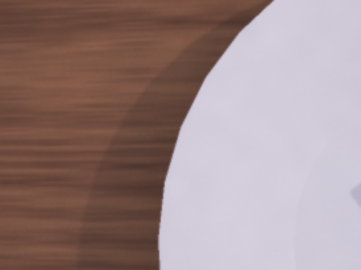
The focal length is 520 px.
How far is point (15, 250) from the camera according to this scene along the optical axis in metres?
0.18

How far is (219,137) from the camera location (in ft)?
0.56

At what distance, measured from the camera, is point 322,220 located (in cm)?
18.1

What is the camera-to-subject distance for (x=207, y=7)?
0.643 ft

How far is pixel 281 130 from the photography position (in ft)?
0.59
